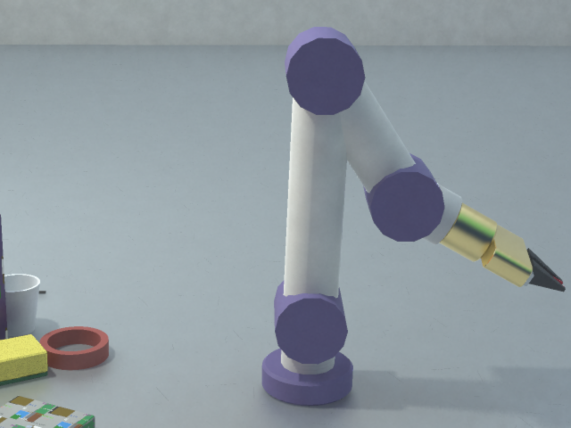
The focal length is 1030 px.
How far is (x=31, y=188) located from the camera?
90.62 inches

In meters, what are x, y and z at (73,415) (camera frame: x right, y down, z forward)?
(-0.266, 0.254, 1.302)

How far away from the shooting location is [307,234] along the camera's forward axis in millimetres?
1330

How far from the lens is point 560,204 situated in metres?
2.309

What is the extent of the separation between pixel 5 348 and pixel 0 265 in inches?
4.78

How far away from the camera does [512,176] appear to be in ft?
8.300

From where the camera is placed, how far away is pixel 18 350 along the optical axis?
1.428 meters

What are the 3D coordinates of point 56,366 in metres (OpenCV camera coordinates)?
(-0.322, 0.215, 1.460)

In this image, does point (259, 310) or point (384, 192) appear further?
point (259, 310)

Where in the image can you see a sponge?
(3,362)

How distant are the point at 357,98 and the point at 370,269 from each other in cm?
66.6

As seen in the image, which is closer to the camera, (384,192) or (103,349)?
(384,192)

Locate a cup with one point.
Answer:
[21, 303]

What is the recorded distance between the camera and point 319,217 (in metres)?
1.322

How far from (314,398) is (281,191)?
1016 mm

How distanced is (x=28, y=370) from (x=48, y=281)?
0.373m

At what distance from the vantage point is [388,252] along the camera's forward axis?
1.968m

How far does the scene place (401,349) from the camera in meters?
1.554

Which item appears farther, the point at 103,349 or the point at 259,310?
the point at 259,310
